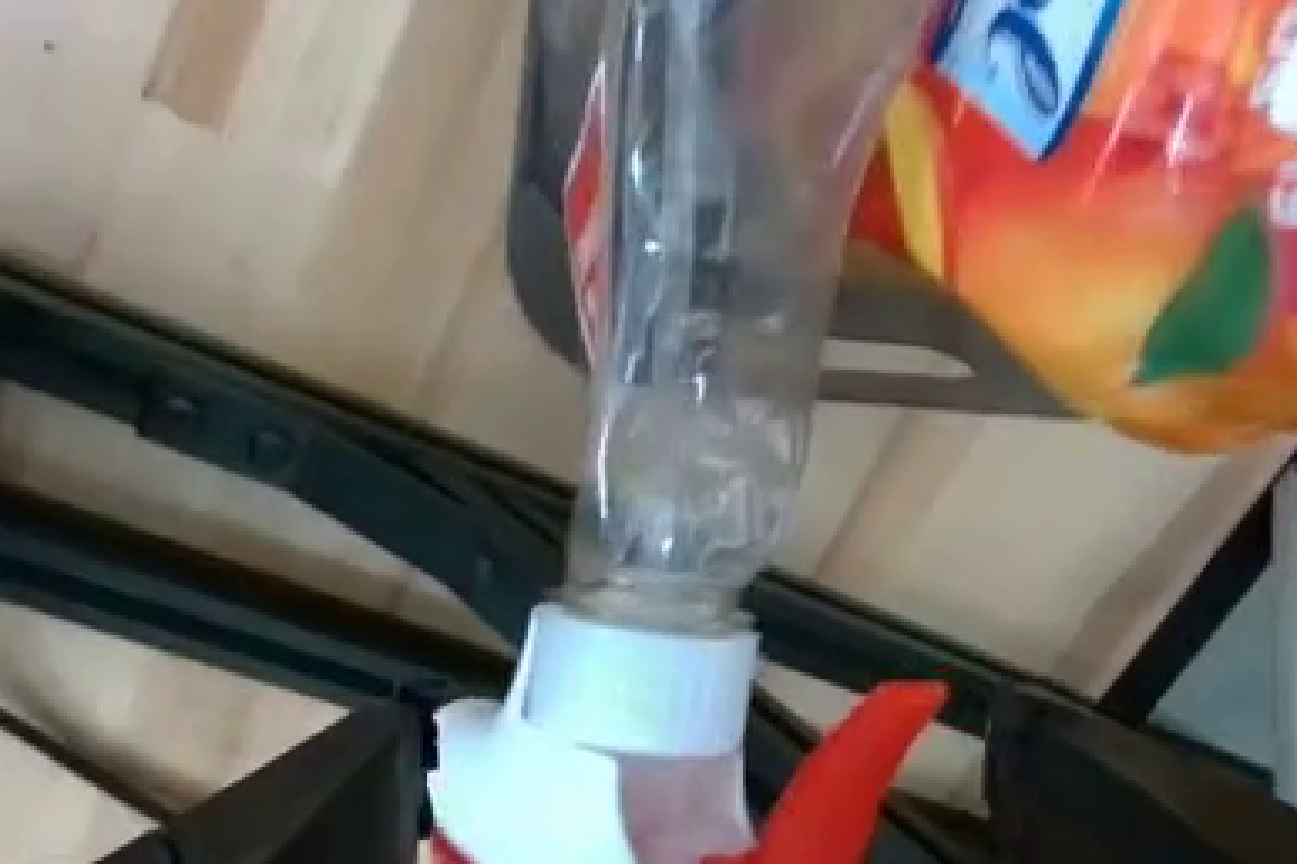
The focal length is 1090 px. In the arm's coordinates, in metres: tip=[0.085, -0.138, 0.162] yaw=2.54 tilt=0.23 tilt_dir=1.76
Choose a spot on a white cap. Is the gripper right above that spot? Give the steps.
White cap: at (626, 687)
Where the gripper would land: (642, 531)
Gap right in the image ≈ -0.004 m
Gap up in the image ≈ -0.017 m
Image right, in the arm's axes = (cos(yaw), sin(yaw)) = (cos(2.54), sin(2.54)) = (-0.824, 0.566)
Image up, in the arm's axes = (-sin(yaw), cos(yaw)) = (-0.566, -0.824)
Move = gap right × image right + gap up × image up = -0.004 × (-0.824, 0.566) + (-0.017) × (-0.566, -0.824) = (0.013, 0.012) m
Goal = tip + move = (0.085, -0.138) + (0.013, 0.012) = (0.098, -0.126) m
Length of the move = √(0.013² + 0.012²) = 0.018 m
Lined up (within 0.02 m)? 0.018 < 0.02, so yes
